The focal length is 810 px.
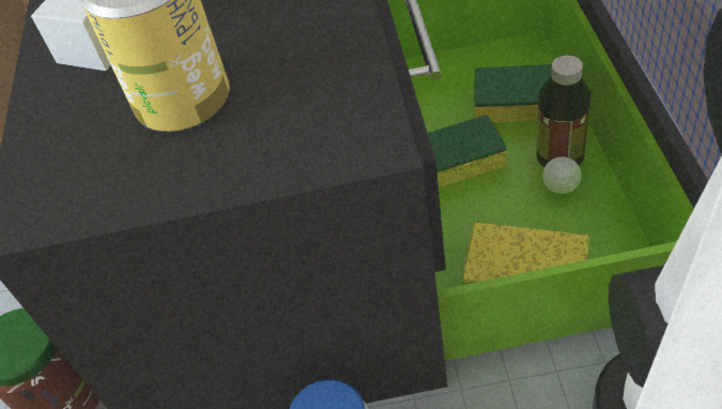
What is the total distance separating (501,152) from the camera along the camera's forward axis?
2.938 ft

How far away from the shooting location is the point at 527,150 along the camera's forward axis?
927mm

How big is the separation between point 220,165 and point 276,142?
0.042 metres

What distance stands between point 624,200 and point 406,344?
1.035 feet

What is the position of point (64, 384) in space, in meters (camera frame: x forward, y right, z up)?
(0.746, -0.275, -0.167)

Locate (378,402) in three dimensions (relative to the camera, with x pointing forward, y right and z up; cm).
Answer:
(76.9, 1.6, -18.8)

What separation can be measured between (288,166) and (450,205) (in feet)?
1.216

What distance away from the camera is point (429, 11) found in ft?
3.302

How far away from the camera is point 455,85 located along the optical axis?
1013 mm

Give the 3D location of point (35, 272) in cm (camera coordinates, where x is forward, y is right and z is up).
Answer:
(55.3, -22.4, -4.7)

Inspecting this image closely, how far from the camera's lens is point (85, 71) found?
2.138ft

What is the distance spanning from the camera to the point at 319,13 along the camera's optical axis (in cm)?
65.8

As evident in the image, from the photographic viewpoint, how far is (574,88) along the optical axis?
2.697 feet

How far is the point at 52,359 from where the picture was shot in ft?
2.390

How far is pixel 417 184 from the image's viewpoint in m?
0.546
